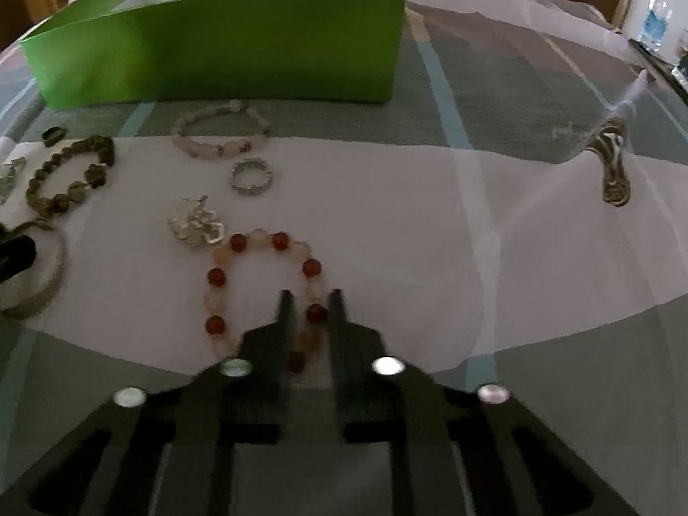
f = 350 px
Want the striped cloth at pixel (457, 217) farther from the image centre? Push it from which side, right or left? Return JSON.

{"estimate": "left"}

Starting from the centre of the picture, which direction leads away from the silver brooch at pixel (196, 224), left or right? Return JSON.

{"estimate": "right"}

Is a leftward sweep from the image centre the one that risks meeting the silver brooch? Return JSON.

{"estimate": "yes"}

